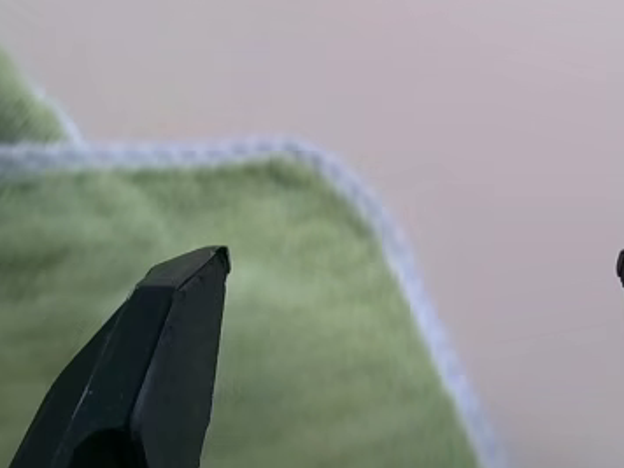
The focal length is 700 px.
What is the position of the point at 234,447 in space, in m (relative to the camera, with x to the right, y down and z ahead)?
(-0.022, 0.063, 0.205)

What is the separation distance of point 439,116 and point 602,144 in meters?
0.069

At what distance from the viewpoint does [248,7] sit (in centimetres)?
33.7

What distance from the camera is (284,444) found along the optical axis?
0.207 metres

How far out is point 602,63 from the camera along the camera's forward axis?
30.5 cm

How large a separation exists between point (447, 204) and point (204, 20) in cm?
15.3

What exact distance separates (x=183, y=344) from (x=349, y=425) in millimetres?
125

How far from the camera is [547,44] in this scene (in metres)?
0.313

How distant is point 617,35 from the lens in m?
0.315

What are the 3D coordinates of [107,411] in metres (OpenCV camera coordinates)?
(-0.022, 0.020, 0.079)

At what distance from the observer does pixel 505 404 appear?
0.216m

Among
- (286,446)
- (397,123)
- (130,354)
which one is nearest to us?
(130,354)

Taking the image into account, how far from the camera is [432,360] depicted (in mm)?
226

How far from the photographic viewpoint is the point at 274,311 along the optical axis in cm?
23.4

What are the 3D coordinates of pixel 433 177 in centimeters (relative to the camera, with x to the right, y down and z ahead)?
(4.8, -2.2, 27.1)

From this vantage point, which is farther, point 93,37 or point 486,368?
point 93,37

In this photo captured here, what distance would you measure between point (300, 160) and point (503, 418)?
0.126 metres

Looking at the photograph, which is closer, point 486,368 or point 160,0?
point 486,368

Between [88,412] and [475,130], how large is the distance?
23.4cm

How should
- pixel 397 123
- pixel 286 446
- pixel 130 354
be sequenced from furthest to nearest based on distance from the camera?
pixel 397 123 → pixel 286 446 → pixel 130 354

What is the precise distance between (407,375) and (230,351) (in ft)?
0.188

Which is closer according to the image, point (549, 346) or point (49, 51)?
point (549, 346)

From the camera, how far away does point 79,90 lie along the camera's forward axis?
31.0 cm
